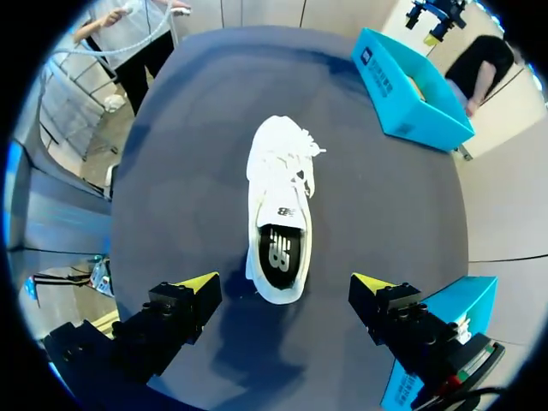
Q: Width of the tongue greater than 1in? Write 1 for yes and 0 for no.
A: 1
